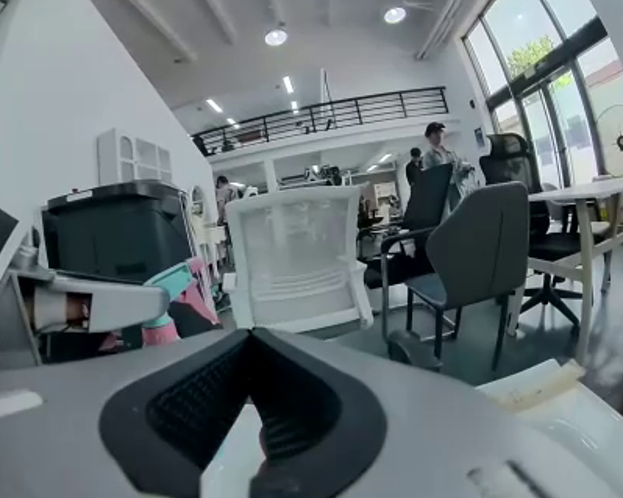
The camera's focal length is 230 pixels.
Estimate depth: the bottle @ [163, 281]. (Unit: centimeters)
The camera is 18.5 centimeters from the bottle @ [163, 281].
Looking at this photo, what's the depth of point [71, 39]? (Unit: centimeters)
It's about 92.4 centimeters away.
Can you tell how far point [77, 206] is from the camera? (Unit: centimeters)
About 57.6 centimeters from the camera.
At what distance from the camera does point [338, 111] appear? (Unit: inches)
204.4 inches from the camera.
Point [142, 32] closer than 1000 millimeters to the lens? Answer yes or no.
No
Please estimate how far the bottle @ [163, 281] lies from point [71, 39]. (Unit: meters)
~2.957 meters
